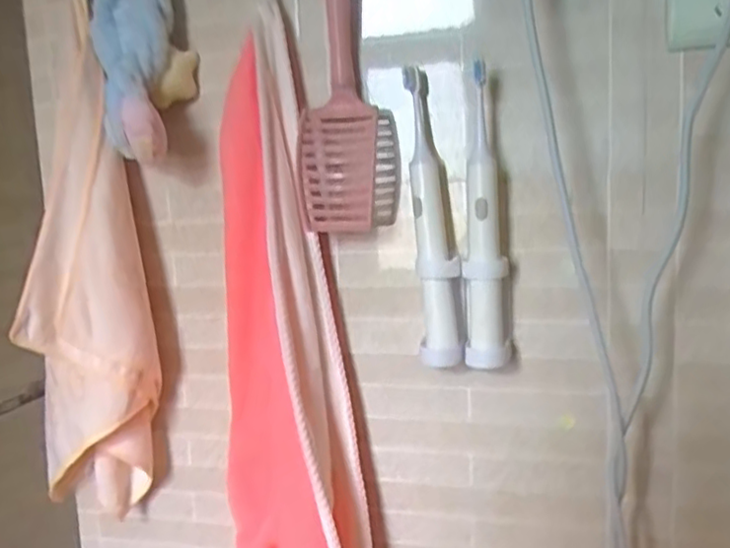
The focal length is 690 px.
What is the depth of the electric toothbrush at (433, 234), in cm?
61.2
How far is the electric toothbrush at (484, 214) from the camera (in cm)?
59.3
